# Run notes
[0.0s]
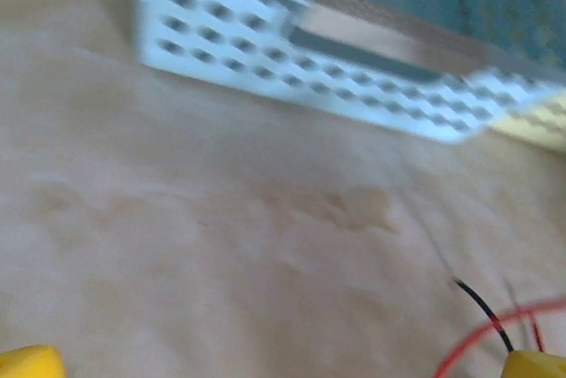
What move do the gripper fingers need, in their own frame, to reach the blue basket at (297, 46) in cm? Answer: right by 0.6, then up by 5.3, then forward by 12.9
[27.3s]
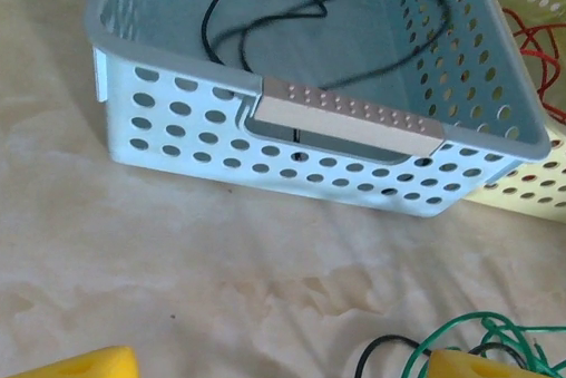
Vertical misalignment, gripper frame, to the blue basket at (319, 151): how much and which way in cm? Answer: up by 0.7
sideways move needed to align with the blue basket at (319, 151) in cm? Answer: right by 1.7
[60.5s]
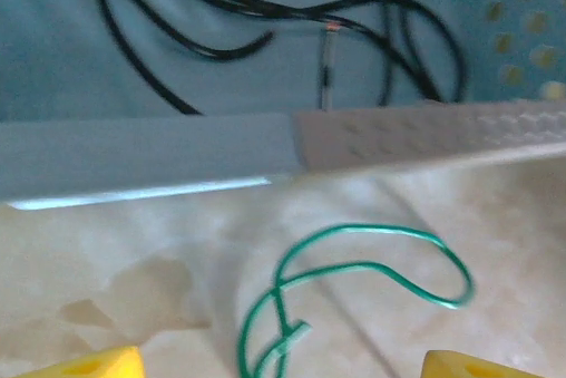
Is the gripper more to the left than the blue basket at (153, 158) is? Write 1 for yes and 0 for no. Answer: 0
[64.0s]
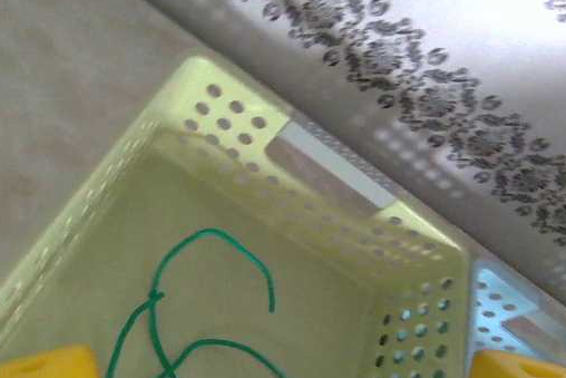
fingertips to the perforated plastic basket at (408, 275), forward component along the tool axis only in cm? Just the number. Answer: 18.1
